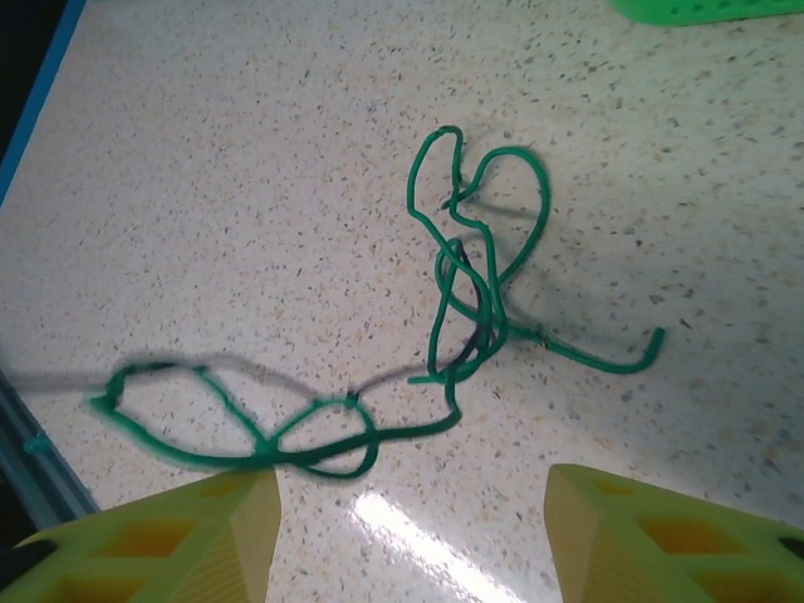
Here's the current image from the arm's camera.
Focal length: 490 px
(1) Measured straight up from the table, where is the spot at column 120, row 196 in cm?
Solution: 0.0 centimetres
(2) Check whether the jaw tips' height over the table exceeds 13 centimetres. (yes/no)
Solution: No
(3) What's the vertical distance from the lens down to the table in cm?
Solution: 18.0 centimetres
